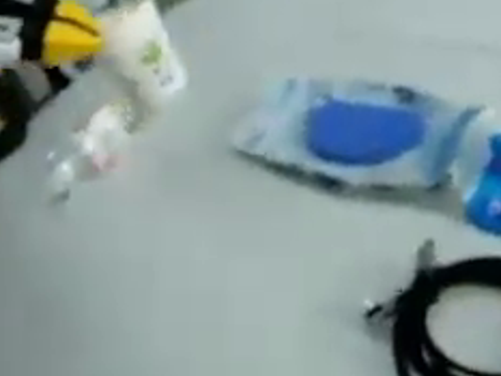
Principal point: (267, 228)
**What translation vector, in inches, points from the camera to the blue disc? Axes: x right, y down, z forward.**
(1.9, -2.6, 14.9)

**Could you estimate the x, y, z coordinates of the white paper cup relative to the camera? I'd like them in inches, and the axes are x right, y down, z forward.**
(-4.6, -4.9, 12.7)

